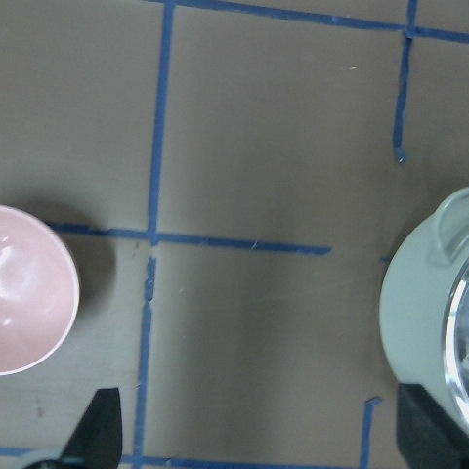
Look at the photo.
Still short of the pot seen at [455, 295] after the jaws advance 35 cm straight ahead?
nope
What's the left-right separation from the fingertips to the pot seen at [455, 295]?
0.170 m to the right
